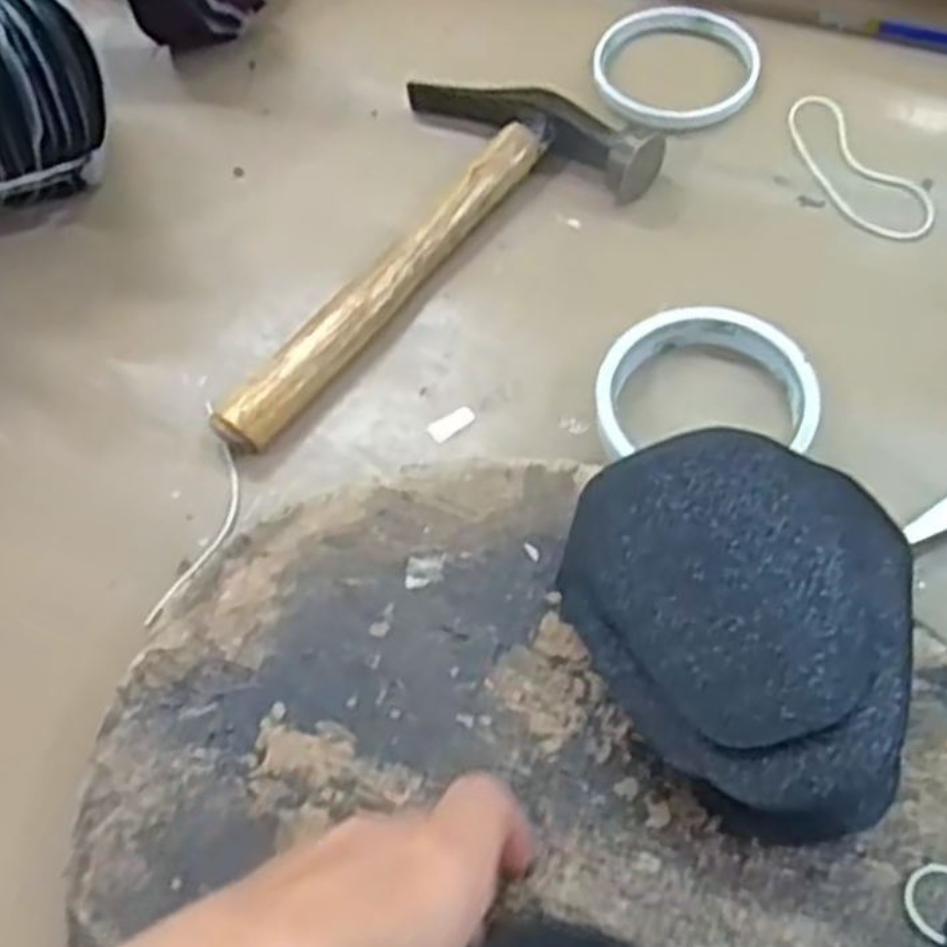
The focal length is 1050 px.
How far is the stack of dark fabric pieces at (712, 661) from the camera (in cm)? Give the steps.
Edge pixels: (738, 429), (738, 832)
Physical size ≈ 13.7 cm
Size in the image = 832 − 429 = 403 px
Distance from the camera = focal length × physical size / size in the image = 1050 × 13.7 / 403 = 35.7 cm
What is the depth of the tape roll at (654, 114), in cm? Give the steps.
Edge pixels: (591, 66), (761, 66)
Physical size ≈ 8.9 cm
Size in the image = 761 − 591 = 170 px
Distance from the camera = focal length × physical size / size in the image = 1050 × 8.9 / 170 = 55.0 cm
